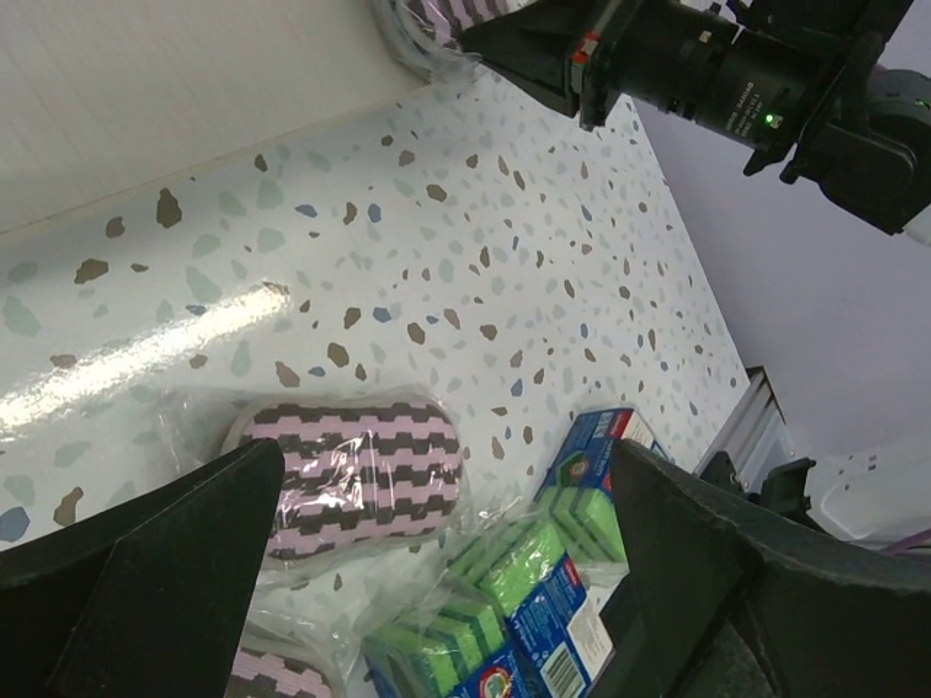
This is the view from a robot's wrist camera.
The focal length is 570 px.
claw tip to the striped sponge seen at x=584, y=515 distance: 13.1 in
